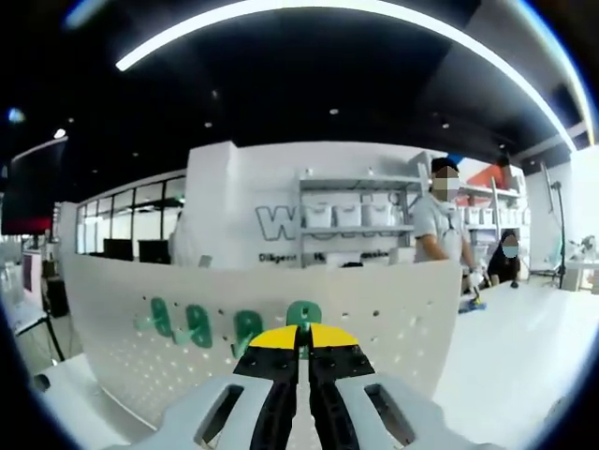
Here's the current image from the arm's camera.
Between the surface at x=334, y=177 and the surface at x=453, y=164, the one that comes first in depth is the surface at x=453, y=164.
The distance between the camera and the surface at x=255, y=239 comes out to 9 feet.
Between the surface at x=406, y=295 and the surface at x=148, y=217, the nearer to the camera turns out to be the surface at x=406, y=295.
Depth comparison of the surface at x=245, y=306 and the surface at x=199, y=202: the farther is the surface at x=199, y=202.
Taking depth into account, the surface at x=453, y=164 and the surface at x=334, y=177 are 4 feet apart.
